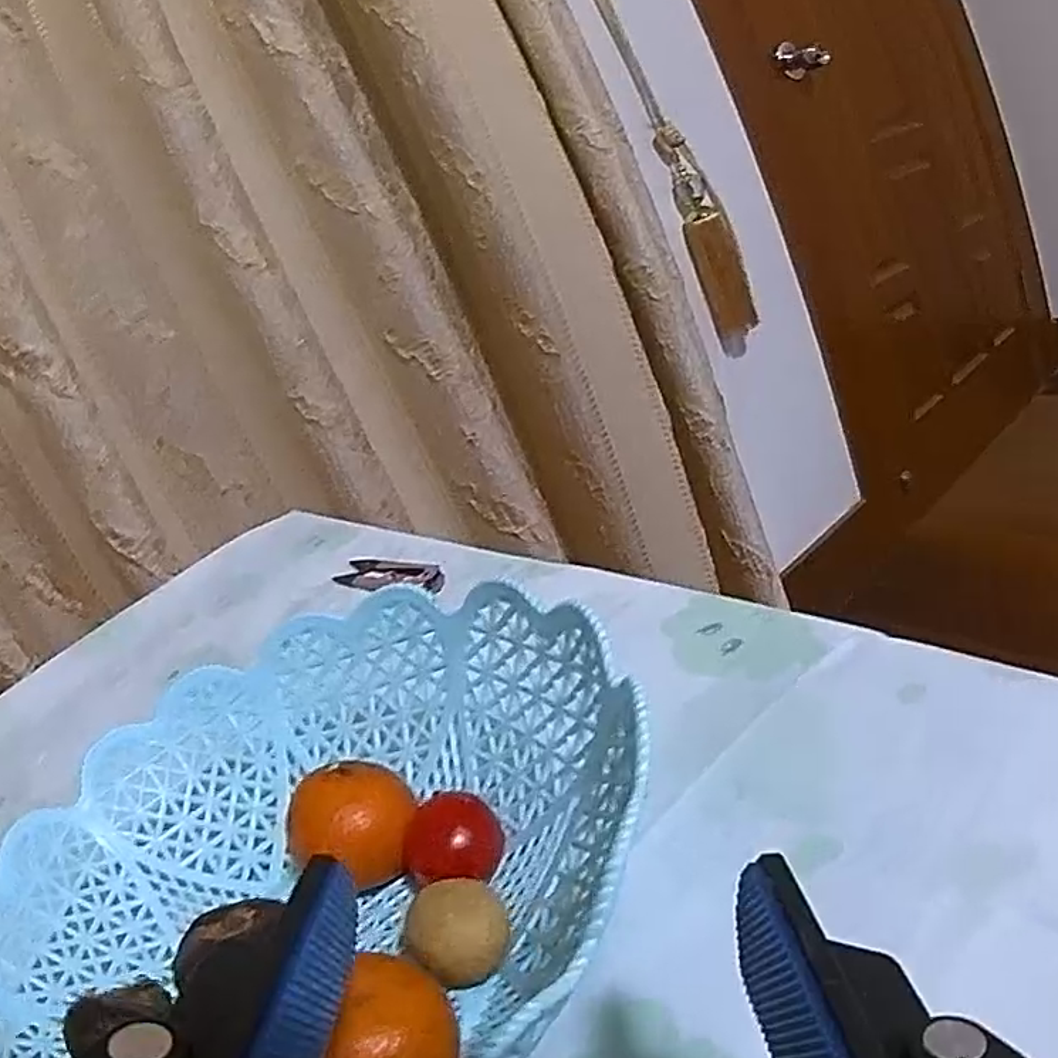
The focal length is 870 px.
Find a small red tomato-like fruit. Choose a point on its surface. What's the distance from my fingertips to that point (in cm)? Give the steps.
Where the fingertips would meet: at (546, 897), depth ≈ 12.9 cm
Small red tomato-like fruit: at (457, 831), depth ≈ 22.1 cm
Ahead = object depth - fingertip depth = 22.1 - 12.9 = 9.2 cm
Right of the fingertips ≈ -2.2 cm
Down from the fingertips ≈ 0.9 cm
Straight-line distance = √(ahead² + right² + down²) = √(9.2² + (-2.2)² + 0.9²) = 9.5 cm
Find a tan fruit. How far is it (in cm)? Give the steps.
Pixel: (457, 920)
Edge pixels: (416, 894), (500, 962)
Apparent span = √((500 - 416)² + (962 - 894)²) = 108 px
Physical span ≈ 2.6 cm
Depth = focal length · physical span / apparent span = 870 · 2.6 / 108 = 20.9 cm
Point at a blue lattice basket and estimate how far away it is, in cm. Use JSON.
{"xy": [496, 696], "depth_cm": 25.3}
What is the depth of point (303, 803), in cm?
23.8
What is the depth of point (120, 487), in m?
0.702
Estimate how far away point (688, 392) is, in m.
1.003
